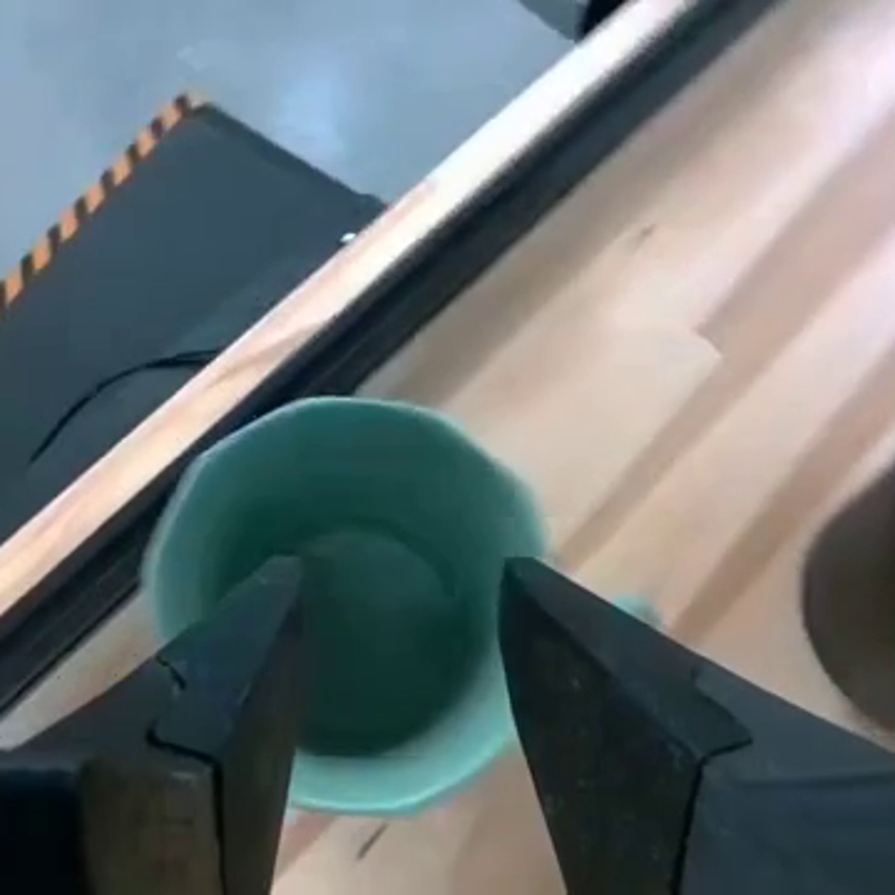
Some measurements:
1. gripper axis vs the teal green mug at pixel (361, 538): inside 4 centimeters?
No
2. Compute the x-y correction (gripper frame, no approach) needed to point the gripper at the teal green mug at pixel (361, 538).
Left by 0.4 centimeters; down by 6.1 centimeters.
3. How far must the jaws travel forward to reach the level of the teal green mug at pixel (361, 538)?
Approx. 14.4 centimeters.
